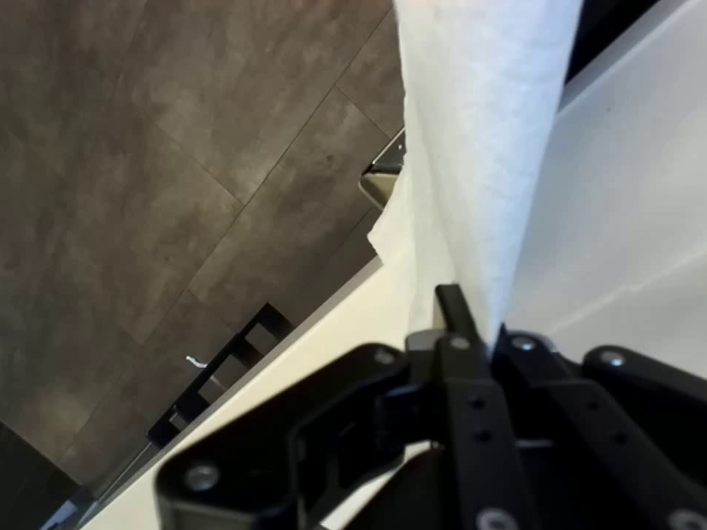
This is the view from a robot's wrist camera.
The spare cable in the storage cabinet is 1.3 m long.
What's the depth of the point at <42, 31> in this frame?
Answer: 1.38 m.
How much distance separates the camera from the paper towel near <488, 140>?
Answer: 0.14 m.
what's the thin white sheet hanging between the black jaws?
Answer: looks like a paper towel
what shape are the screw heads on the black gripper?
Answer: They're round.
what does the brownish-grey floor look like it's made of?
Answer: It looks like stone-look tile.
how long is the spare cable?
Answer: 1.3 m
